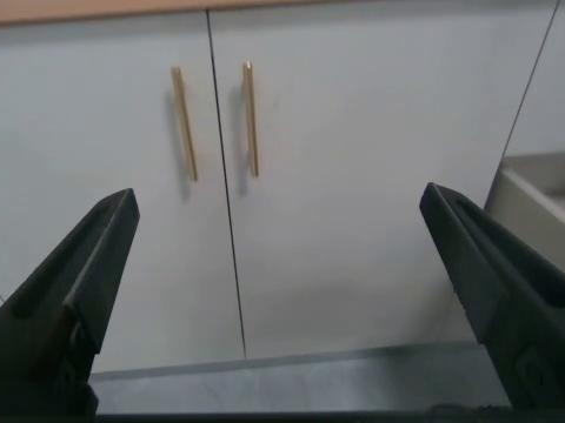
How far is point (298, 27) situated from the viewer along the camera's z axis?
41.1 cm

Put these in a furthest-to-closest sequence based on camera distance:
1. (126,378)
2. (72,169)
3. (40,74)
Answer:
(126,378)
(72,169)
(40,74)

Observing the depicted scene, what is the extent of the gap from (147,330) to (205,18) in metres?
0.52

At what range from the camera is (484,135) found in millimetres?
528

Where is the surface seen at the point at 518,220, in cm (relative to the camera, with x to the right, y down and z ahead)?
(32.9, 1.2, 56.4)

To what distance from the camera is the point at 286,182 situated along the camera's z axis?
20.69 inches

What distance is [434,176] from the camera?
1.826ft

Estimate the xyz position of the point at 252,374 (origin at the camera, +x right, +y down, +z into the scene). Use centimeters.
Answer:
(-6.7, 35.2, 82.6)

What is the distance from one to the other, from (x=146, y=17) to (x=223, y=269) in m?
0.37

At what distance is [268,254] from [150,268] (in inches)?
7.29

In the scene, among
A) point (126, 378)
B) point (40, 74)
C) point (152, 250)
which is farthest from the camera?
point (126, 378)

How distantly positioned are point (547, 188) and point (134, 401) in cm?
91.9

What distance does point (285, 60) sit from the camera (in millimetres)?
429

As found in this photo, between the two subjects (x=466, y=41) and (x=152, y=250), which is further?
(x=152, y=250)

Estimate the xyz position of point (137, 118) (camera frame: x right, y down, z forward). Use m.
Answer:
(-0.172, -0.111, 0.442)

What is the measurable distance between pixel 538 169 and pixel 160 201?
645mm

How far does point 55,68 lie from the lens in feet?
1.30

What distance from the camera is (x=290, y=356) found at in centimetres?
77.5

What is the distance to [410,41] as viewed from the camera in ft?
1.44

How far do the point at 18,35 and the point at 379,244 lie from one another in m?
0.54

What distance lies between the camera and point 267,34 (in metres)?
0.41

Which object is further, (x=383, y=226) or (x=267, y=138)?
(x=383, y=226)
